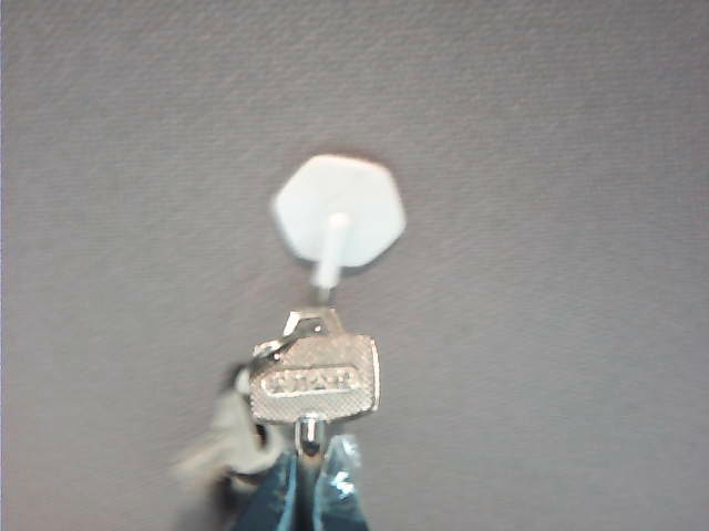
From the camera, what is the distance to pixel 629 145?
112mm

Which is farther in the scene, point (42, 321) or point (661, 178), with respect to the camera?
point (42, 321)

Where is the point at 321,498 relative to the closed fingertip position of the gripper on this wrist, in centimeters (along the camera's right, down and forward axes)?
(0.3, 0.0, -1.6)

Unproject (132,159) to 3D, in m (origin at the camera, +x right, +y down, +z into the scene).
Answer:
(-0.054, -0.025, 0.120)

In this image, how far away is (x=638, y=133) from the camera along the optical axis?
0.11 metres

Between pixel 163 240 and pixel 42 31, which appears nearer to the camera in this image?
pixel 42 31

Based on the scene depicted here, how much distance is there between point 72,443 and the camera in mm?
192

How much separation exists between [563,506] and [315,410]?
15.1 centimetres

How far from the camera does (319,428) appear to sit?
0.10m

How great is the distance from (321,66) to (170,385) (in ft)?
0.39

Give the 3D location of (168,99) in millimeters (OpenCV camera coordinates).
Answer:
(-42, -36, 110)

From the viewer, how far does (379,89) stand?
0.350 feet

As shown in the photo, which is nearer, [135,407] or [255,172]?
[255,172]

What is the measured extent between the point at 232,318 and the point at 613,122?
11.1 cm

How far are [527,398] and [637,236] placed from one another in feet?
0.21

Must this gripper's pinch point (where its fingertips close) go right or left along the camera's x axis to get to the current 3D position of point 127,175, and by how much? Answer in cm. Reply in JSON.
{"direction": "left", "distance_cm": 4.7}

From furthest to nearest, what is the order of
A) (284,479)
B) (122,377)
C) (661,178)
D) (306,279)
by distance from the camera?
1. (122,377)
2. (306,279)
3. (661,178)
4. (284,479)

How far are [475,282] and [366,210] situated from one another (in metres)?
0.04

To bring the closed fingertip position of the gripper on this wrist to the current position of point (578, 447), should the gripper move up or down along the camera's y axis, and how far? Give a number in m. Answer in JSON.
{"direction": "down", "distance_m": 0.028}

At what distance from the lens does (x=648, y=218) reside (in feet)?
0.40

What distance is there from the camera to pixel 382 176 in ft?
0.38

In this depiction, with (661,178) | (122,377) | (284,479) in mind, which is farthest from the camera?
(122,377)

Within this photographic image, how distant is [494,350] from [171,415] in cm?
11.4

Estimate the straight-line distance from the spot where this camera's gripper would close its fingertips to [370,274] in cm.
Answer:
5.5

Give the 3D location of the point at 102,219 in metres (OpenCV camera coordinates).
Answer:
(-0.066, -0.011, 0.130)

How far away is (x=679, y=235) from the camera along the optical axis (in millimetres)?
125

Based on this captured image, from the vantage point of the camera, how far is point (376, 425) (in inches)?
6.97
